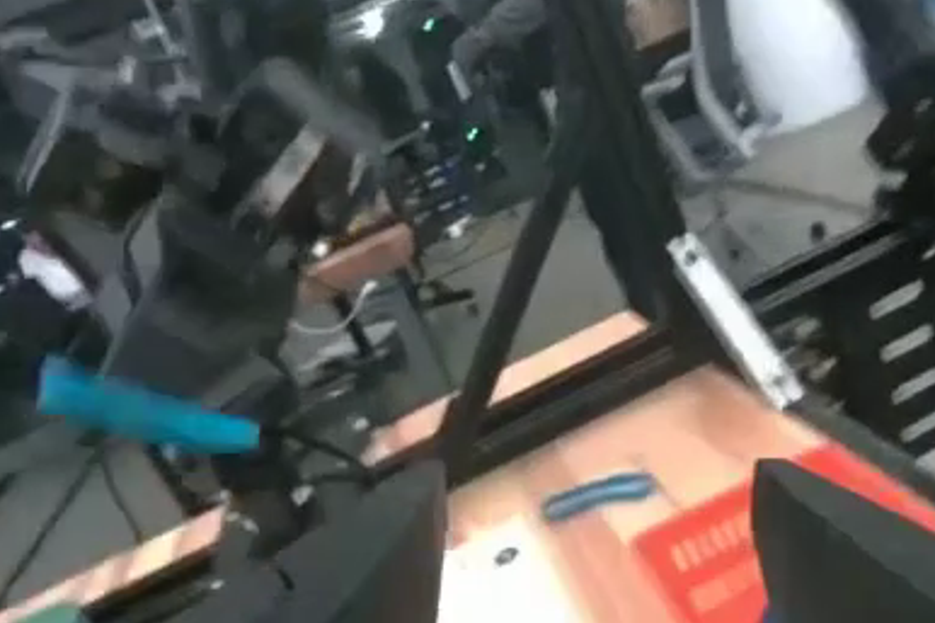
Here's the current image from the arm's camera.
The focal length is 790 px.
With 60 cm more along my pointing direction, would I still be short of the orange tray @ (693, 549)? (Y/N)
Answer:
N
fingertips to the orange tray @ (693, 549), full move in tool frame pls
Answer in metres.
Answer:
0.07 m to the right, 0.17 m down, 0.23 m forward
